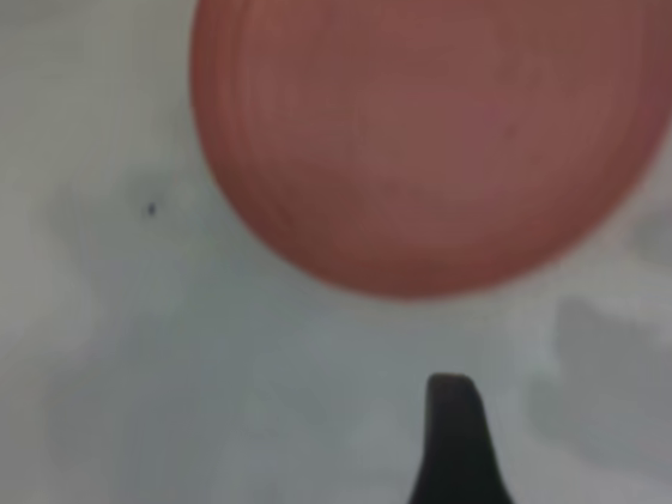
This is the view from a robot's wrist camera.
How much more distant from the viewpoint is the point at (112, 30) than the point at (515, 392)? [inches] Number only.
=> 3.0
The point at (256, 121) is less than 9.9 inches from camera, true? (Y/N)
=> N
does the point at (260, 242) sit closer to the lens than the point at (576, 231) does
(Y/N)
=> N
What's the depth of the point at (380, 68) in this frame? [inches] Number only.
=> 12.6
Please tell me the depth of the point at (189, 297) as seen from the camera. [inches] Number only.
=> 13.9
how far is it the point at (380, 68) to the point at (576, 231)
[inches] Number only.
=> 4.3
